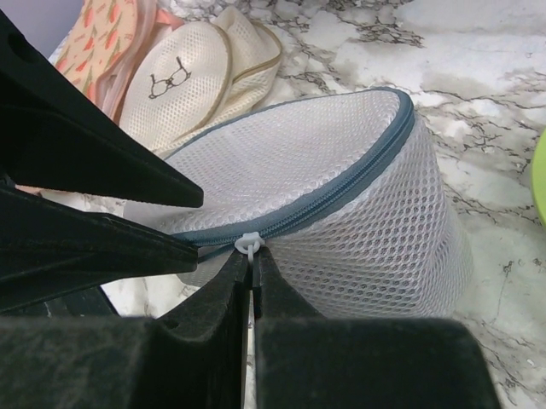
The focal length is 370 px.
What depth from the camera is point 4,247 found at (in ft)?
0.297

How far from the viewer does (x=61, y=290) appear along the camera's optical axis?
5.16 inches

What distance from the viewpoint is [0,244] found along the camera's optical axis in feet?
0.291

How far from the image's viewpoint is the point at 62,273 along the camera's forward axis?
0.131 meters

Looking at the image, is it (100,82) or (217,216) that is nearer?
(217,216)

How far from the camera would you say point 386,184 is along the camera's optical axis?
0.452 ft

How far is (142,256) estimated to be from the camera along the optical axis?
0.125 m

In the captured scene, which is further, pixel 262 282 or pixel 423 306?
pixel 423 306

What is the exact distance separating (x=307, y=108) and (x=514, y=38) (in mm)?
225

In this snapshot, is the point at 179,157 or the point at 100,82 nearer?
the point at 179,157

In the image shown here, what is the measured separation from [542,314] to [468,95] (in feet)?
0.554

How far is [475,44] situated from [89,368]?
0.362 meters

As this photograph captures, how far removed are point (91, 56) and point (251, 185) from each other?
45.5 centimetres

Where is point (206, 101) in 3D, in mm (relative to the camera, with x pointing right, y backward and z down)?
(-69, -382, -106)

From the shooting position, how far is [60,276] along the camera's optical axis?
0.430ft

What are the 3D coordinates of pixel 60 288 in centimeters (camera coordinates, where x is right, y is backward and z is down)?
(-7.7, -13.1, 3.0)

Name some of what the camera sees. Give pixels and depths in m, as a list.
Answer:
- beige pouch (177, 85): 0.403 m

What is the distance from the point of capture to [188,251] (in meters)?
0.137
